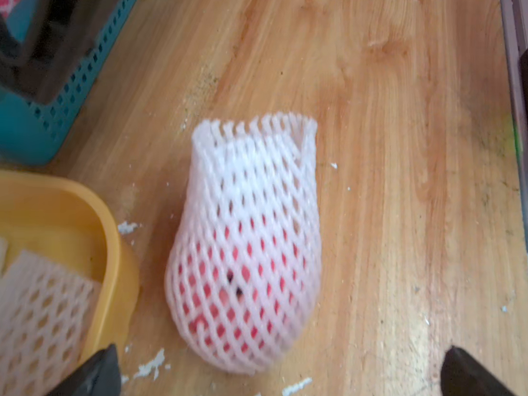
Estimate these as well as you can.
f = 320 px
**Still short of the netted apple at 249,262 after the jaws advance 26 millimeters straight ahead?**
Yes

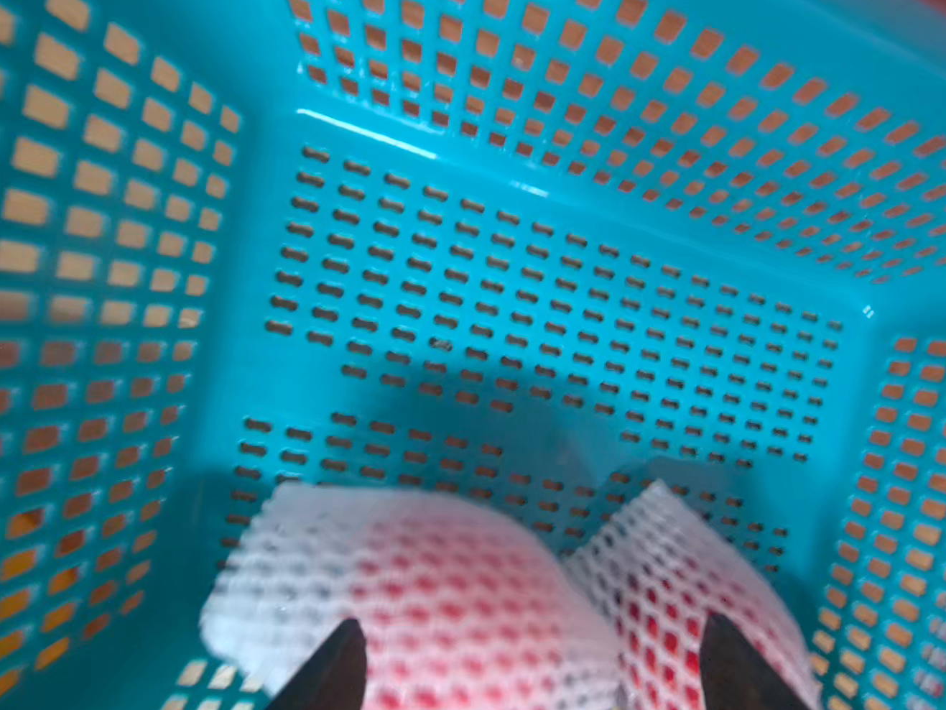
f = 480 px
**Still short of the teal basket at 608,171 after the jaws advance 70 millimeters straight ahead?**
Yes

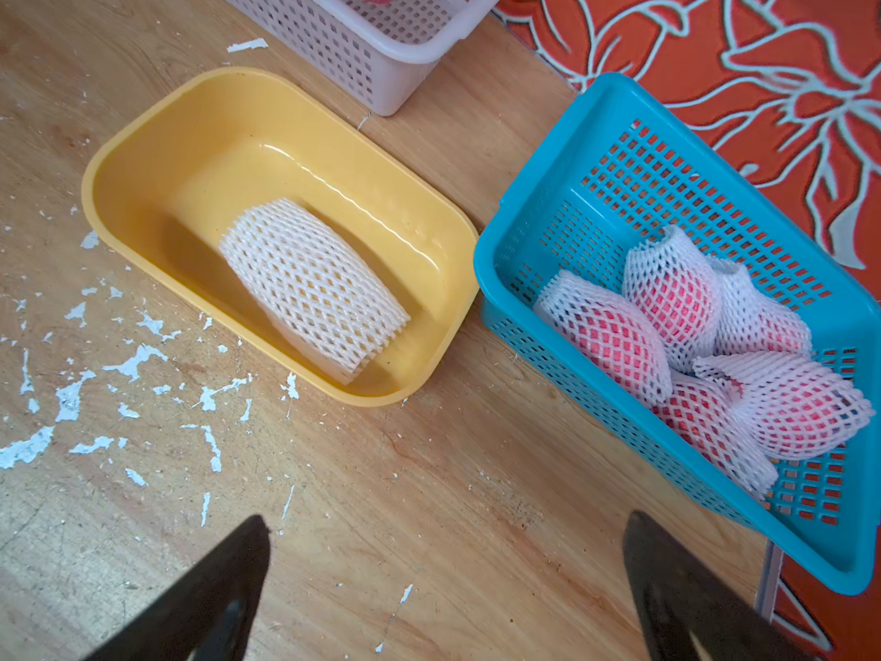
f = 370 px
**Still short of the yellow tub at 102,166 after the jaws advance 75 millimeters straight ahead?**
Yes

